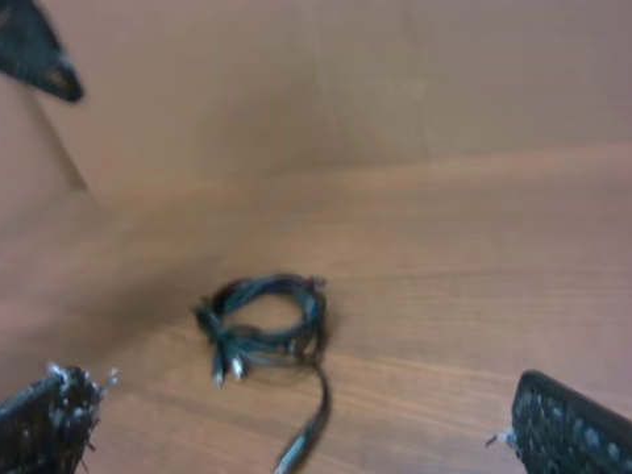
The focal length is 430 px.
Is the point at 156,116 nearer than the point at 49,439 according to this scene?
No

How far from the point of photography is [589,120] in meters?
0.521

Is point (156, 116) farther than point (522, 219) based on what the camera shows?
Yes

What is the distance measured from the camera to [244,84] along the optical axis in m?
0.690

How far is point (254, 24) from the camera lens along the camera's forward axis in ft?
2.058

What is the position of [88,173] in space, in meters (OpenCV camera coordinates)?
(-0.536, -0.151, 0.992)

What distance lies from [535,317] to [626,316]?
0.193 ft

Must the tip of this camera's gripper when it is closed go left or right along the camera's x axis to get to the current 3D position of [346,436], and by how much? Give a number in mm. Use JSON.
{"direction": "right", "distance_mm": 23}

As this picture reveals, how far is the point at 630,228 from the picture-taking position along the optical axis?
38.7 centimetres

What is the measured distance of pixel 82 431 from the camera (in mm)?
89

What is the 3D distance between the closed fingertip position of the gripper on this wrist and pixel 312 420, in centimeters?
22.5

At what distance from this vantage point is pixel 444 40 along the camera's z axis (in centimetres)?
53.8

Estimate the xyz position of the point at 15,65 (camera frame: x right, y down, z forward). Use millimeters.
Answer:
(-237, -135, 328)

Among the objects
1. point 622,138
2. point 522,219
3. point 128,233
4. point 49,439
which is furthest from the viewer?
point 128,233

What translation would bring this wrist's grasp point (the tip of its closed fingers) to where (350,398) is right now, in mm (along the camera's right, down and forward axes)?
(27, 83, 217)

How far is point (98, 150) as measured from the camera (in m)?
0.933

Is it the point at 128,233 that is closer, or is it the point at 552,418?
the point at 552,418

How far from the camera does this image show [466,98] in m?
0.565

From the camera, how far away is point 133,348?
429 mm

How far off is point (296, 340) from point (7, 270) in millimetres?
603

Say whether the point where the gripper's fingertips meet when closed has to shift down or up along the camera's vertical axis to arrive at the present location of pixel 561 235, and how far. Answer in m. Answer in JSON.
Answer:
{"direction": "up", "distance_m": 0.036}

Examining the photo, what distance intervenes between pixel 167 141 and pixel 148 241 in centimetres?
27.1

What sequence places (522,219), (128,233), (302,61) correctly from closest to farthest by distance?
(522,219) → (302,61) → (128,233)

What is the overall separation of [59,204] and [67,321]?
0.547 metres

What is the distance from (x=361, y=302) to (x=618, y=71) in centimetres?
39.9

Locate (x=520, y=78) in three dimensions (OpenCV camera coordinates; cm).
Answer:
(25.2, -19.6, 52.7)

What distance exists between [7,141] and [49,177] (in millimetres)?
114
